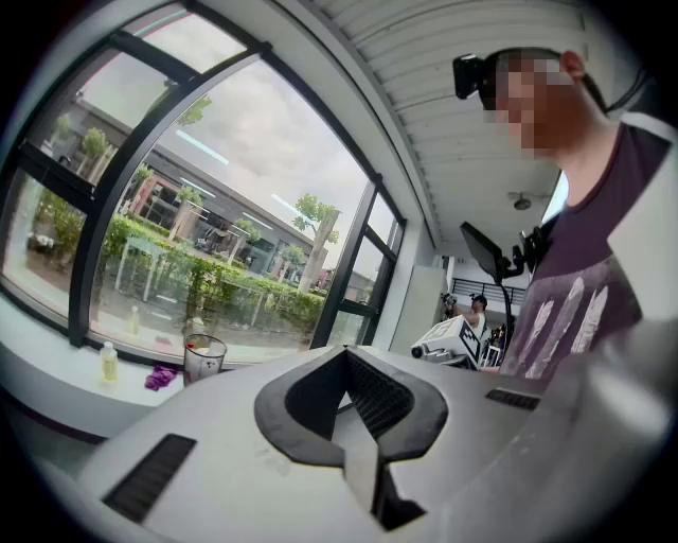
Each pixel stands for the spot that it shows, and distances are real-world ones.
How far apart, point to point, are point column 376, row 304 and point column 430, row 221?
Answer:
Roughly 1.51 meters in a straight line.
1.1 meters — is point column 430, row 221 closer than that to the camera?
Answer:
no
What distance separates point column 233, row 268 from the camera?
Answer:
The depth is 0.89 meters.
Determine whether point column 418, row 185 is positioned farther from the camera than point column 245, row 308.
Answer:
yes
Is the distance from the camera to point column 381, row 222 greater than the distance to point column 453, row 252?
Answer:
no
